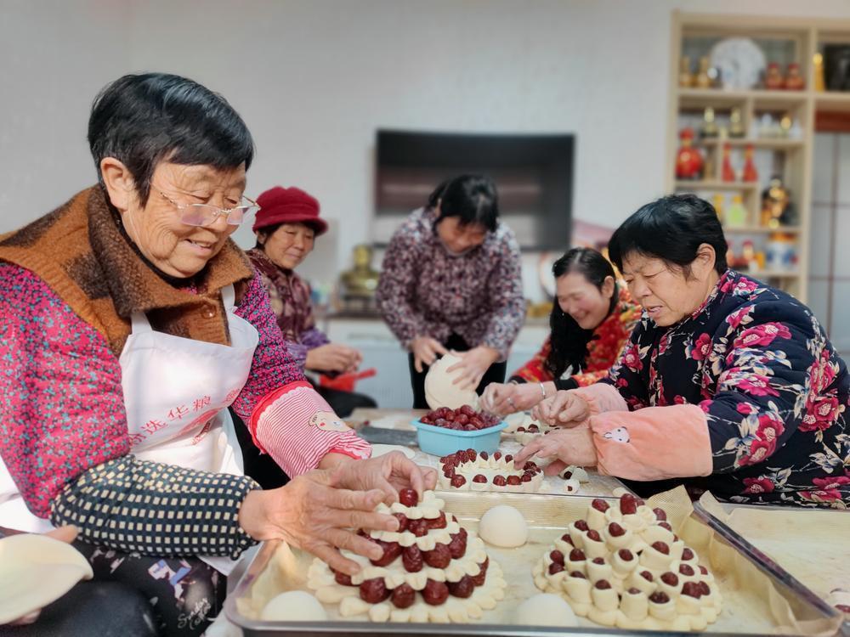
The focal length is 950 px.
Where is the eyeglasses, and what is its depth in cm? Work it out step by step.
Location: (211, 211)
Edge pixels: (154, 188), (257, 209)
Size in pixels = √((257 - 154)² + (209 - 188)²) = 105 px
True size ≈ 14.4 cm
Distance from the camera = focal length × true size / size in pixels = 950 × 14.4 / 105 = 130.3 cm
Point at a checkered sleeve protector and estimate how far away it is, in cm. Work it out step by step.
Location: (155, 509)
Edge pixels: (53, 500), (237, 515)
Size in pixels = √((237 - 53)² + (515 - 500)²) = 185 px
True size ≈ 22.8 cm
Distance from the camera = focal length × true size / size in pixels = 950 × 22.8 / 185 = 117.1 cm
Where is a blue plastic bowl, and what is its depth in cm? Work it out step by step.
Location: (456, 438)
Edge pixels: (416, 438), (499, 438)
Size in pixels = 499 - 416 = 83 px
True size ≈ 15.8 cm
Distance from the camera = focal length × true size / size in pixels = 950 × 15.8 / 83 = 180.8 cm
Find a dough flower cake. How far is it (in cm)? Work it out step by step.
Location: (416, 569)
Edge pixels: (307, 583), (495, 562)
Size in pixels = √((495 - 307)² + (583 - 562)²) = 189 px
True size ≈ 23.5 cm
Distance from the camera = focal length × true size / size in pixels = 950 × 23.5 / 189 = 118.1 cm
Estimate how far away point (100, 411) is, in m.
1.181
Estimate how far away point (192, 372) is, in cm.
134.3
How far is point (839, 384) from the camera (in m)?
1.459
